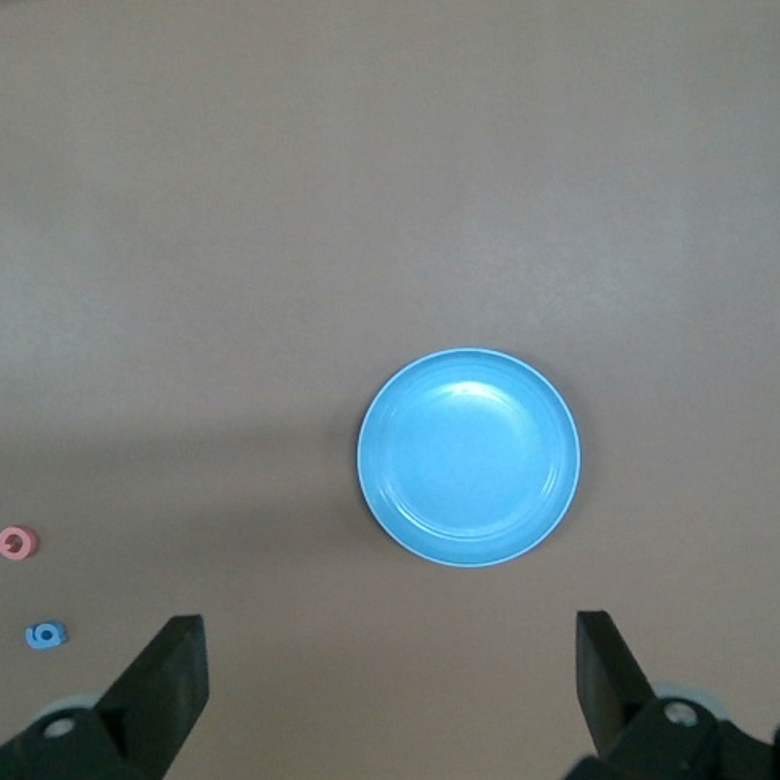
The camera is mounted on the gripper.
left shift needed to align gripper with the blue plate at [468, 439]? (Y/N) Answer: N
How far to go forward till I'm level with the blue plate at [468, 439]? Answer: The blue plate at [468, 439]: 40.9 cm.
